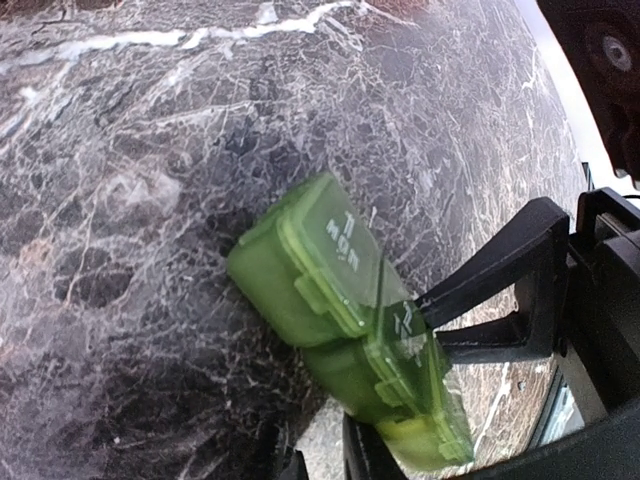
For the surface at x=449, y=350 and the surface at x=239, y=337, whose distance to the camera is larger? I think the surface at x=449, y=350.
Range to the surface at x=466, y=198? Maybe 16.6 cm.
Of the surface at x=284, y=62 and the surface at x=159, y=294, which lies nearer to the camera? That would be the surface at x=159, y=294.
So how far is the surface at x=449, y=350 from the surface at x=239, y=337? Best guess: 7.7 cm.
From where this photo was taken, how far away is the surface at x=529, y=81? Around 28.4 cm.
